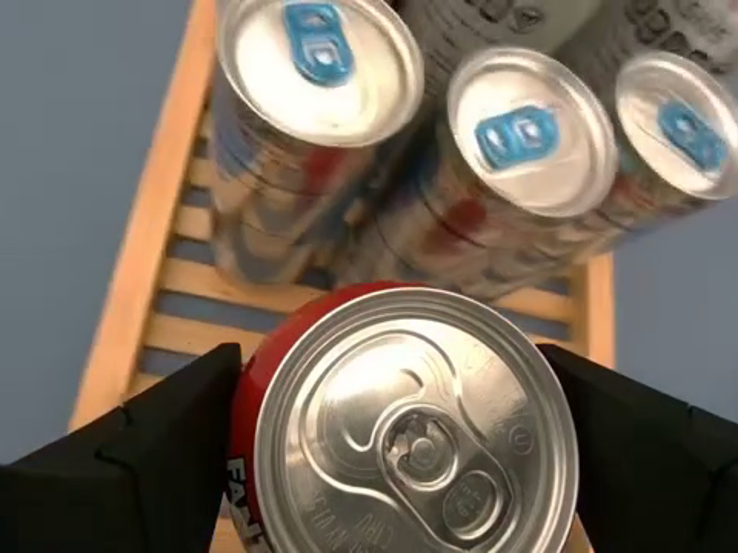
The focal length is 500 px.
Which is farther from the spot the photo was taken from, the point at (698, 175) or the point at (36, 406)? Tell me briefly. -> Probably the point at (36, 406).
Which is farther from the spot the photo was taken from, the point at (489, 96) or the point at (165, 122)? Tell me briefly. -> Probably the point at (165, 122).
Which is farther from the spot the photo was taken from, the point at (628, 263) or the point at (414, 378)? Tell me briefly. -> Probably the point at (628, 263).
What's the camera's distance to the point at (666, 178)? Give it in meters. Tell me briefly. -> It's 0.150 meters away.
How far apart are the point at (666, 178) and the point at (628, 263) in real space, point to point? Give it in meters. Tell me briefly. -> Around 0.168 meters, point to point.
